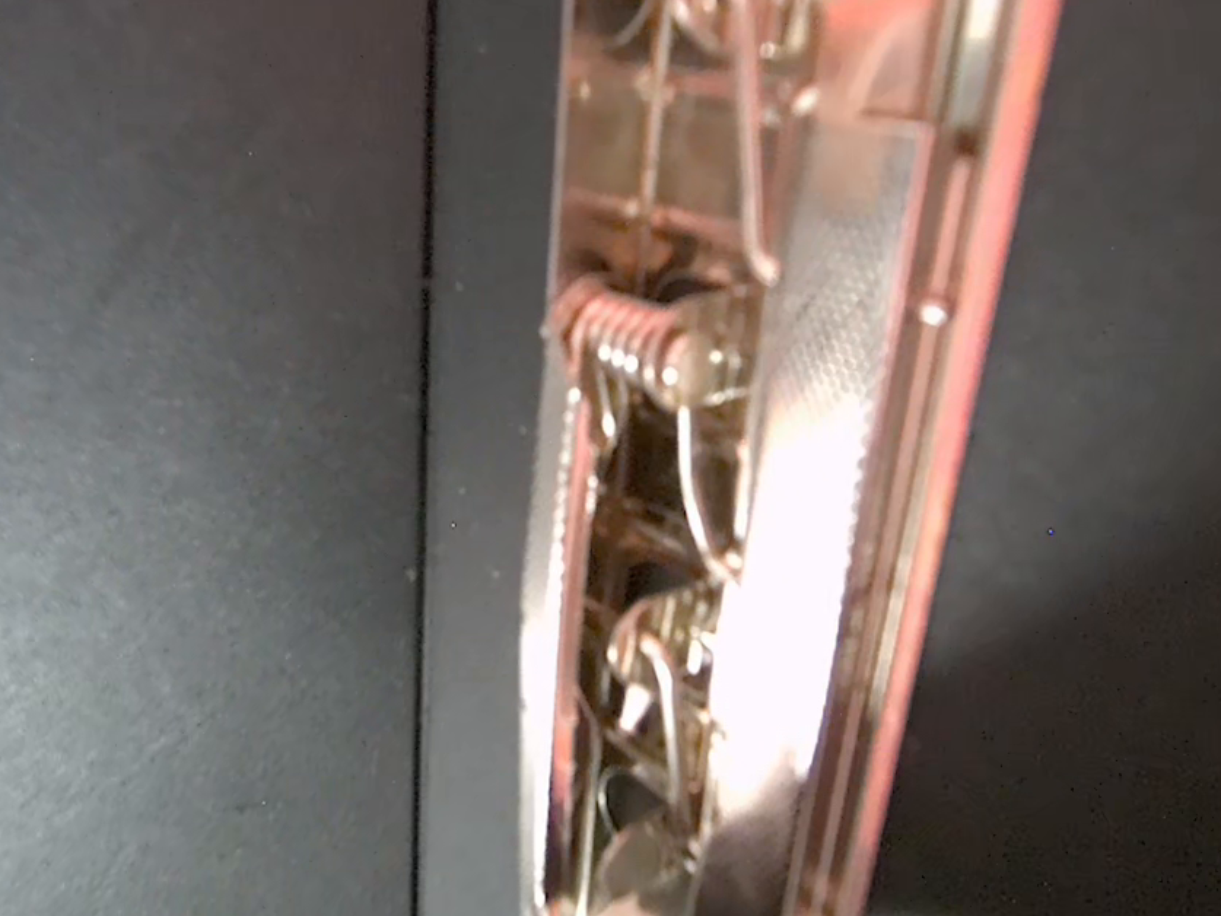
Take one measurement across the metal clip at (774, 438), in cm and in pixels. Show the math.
Real size ≈ 3.6 cm
Endpoints: (543, 388), (959, 478)
Size in the image = √((959 - 543)² + (478 - 388)²) = 426 px
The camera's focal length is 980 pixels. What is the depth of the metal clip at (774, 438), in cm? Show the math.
Depth = focal length · real size / size in the image = 980 · 3.6 / 426 = 8.3 cm
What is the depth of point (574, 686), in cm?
9.5
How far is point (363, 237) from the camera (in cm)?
10.2
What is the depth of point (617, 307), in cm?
8.4
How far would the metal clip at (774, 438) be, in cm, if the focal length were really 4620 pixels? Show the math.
Depth = focal length · real size / size in the image = 4620 · 3.6 / 426 = 39.0 cm
